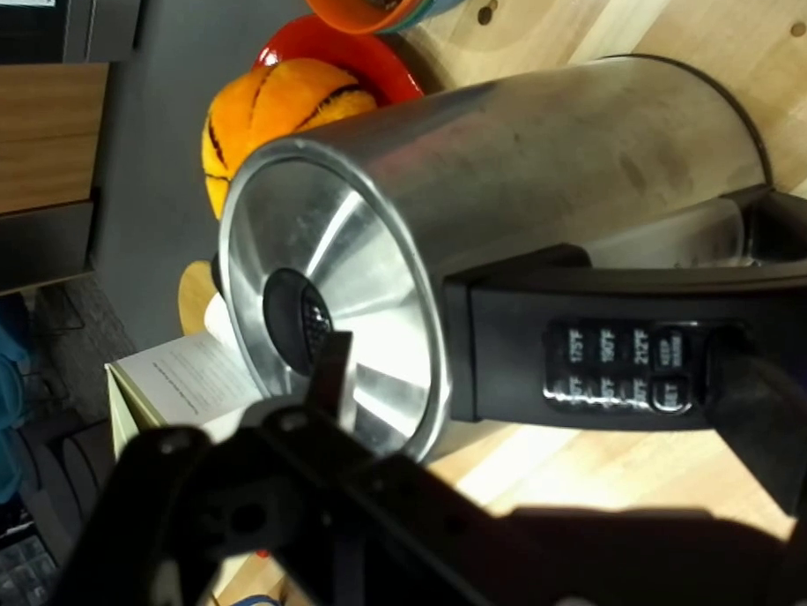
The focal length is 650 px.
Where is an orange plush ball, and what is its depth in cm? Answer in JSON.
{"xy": [295, 95], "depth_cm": 41.9}
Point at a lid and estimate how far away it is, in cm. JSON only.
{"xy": [322, 272], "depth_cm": 20.3}
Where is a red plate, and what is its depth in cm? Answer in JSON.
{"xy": [307, 40], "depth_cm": 48.2}
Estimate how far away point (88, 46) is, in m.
3.021
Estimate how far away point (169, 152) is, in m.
3.036
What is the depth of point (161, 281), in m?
3.433
